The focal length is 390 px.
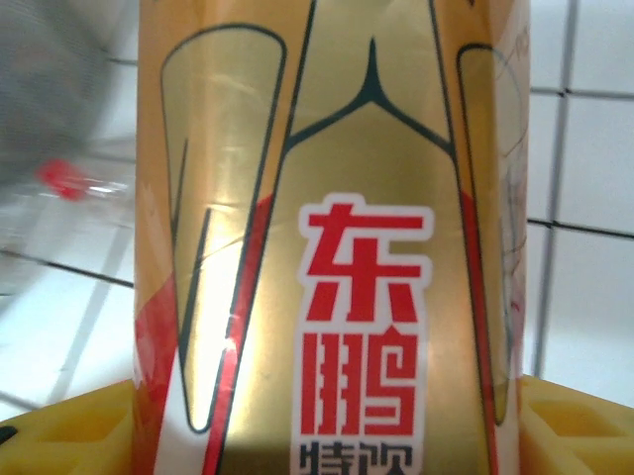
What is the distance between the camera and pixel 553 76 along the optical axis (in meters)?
0.276

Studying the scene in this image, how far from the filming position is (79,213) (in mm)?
322

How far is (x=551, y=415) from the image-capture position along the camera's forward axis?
0.220 feet

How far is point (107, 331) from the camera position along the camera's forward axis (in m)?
0.282

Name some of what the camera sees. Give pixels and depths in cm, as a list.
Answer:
- gold bottle (347,149): 5.1 cm

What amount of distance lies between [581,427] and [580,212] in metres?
0.216

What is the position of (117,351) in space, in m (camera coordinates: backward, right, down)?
(-0.275, -0.141, 0.078)

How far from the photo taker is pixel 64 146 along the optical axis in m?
0.333

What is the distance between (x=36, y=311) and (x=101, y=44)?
0.257 m

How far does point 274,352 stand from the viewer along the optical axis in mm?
51

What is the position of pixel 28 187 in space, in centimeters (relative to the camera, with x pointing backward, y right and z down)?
(-33.6, -25.0, -4.7)

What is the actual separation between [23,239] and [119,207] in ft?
0.296

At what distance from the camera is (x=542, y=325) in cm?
22.6

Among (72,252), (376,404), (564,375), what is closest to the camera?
(376,404)

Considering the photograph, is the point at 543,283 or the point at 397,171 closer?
the point at 397,171

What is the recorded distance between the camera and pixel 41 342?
0.290 m

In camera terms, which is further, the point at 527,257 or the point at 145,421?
the point at 527,257

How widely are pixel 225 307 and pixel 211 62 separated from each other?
0.033 m
